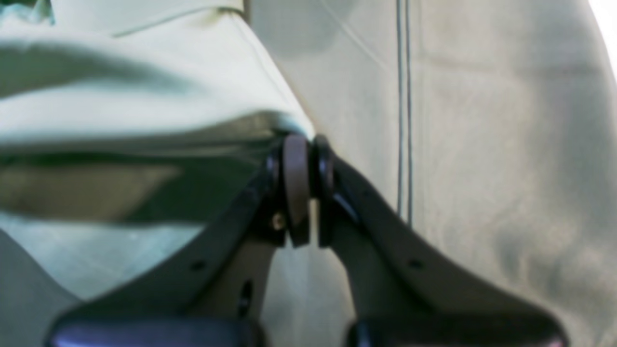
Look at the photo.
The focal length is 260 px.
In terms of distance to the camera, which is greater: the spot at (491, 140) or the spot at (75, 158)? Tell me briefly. I'd go with the spot at (491, 140).
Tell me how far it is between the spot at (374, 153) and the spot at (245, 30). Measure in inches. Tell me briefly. 4.5 in
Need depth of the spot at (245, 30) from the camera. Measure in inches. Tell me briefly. 6.7 in or so.
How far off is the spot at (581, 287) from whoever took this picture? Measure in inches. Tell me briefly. Its depth is about 6.8 in.
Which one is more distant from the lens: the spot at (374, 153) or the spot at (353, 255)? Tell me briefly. Probably the spot at (374, 153).
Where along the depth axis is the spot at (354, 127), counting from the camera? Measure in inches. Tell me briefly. About 6.9 in.
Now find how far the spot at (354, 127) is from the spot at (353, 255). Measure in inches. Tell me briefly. They're about 4.4 in apart.
